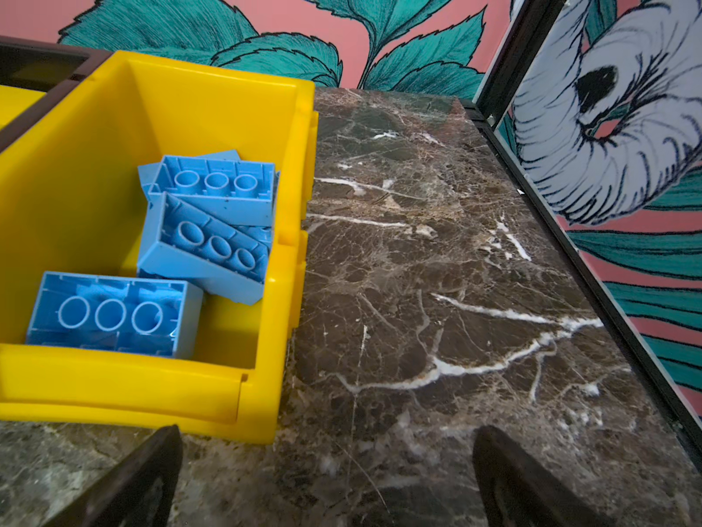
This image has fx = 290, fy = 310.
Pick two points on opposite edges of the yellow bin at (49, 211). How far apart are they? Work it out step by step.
Real size ≈ 18.5 cm
Opposite edges: (93, 422), (127, 52)
Apparent size = √((127 − 93)² + (422 − 52)²) = 372 px
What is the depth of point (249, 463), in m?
0.136
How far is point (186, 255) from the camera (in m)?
0.131
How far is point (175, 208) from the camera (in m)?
0.142
